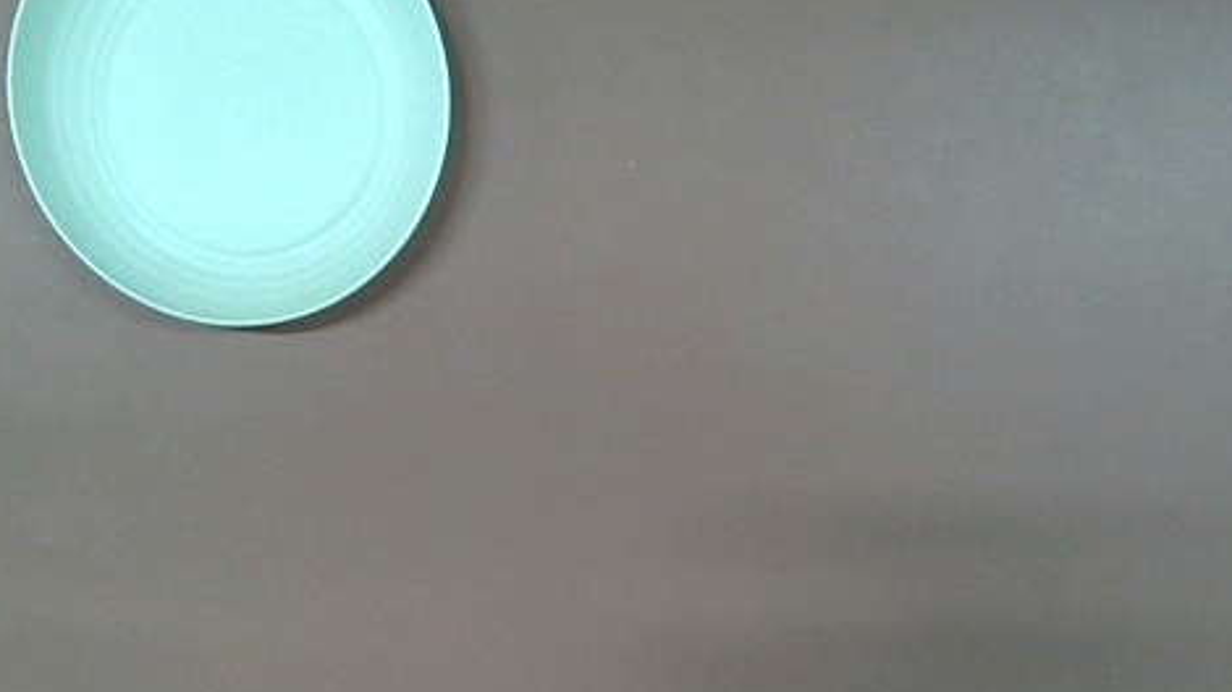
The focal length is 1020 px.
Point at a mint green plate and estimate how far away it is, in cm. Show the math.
Location: (231, 69)
Edges: (9, 91), (449, 91)
Size in the image = 449 - 9 = 440 px
True size: about 22.6 cm
Distance from the camera = focal length * true size / size in the image = 1020 * 22.6 / 440 = 52.4 cm
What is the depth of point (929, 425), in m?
0.56
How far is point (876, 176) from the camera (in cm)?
53.5
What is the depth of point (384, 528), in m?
0.58
